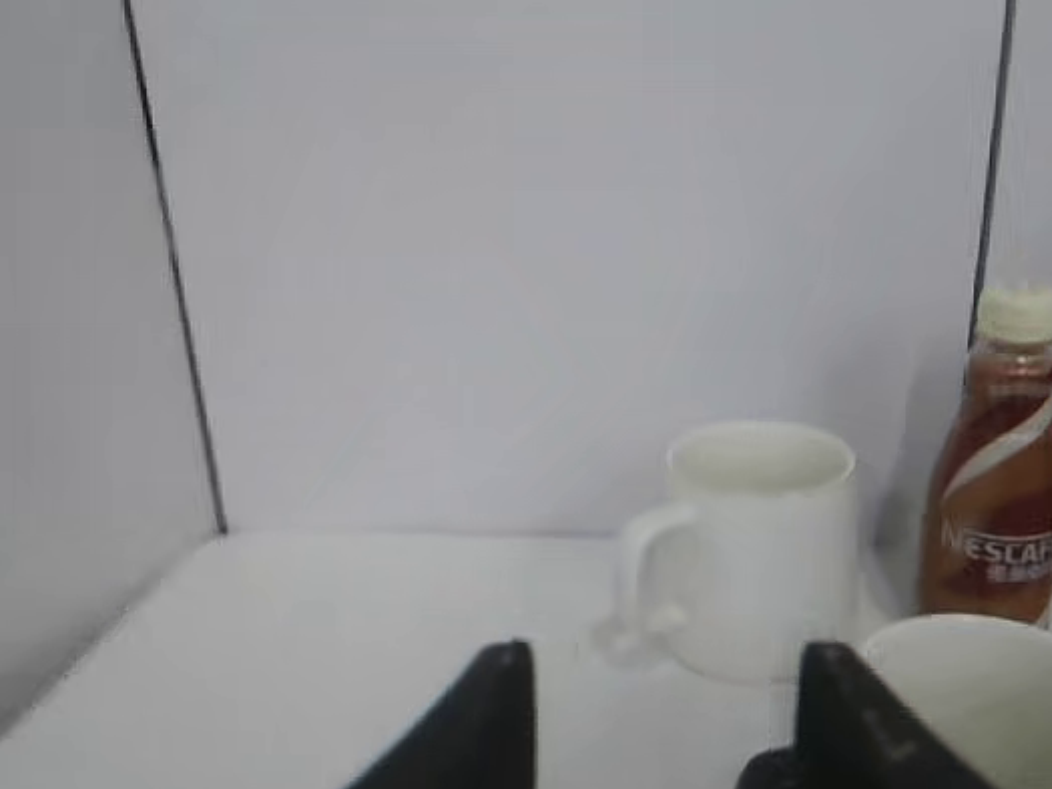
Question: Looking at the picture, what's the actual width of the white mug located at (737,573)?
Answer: 10.6 cm.

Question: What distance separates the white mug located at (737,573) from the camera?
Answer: 41.1 cm.

